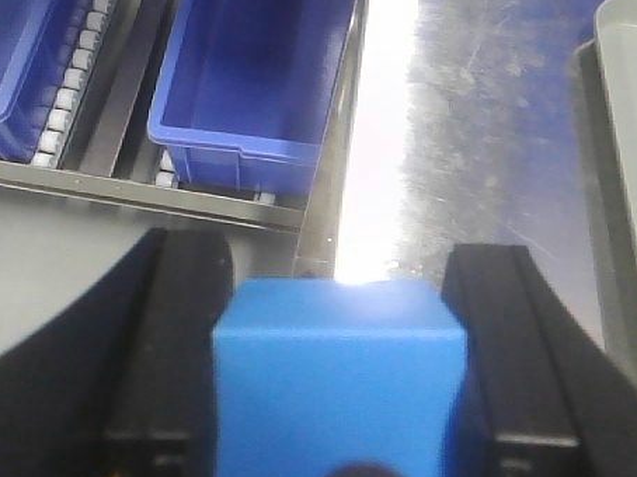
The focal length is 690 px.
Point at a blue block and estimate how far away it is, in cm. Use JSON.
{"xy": [337, 375], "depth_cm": 8.4}
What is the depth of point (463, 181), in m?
0.34
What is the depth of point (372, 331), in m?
0.09
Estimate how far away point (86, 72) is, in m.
1.00
